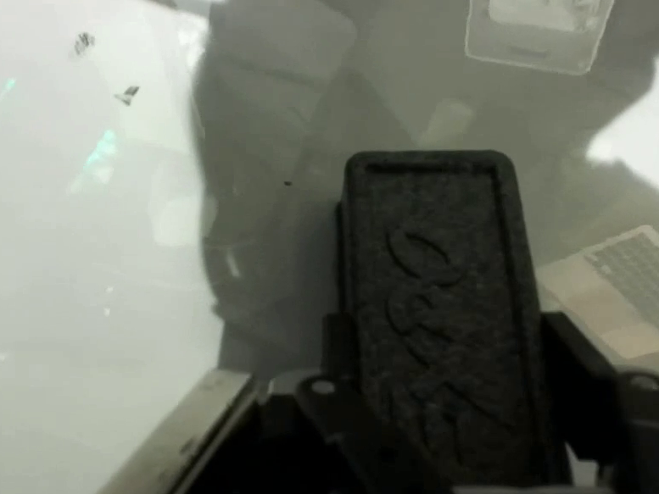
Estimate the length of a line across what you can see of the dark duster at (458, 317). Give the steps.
Physical size ≈ 4.6 cm
Edge pixels: (355, 336), (537, 304)
Size in the image = √((537 - 355)² + (336 - 304)²) = 185 px
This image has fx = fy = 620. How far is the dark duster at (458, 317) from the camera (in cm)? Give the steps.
Distance = focal length · physical size / size in the image = 620 · 4.6 / 185 = 15.4 cm
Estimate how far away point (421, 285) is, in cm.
15.8
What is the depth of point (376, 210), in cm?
16.8
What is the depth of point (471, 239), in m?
0.17
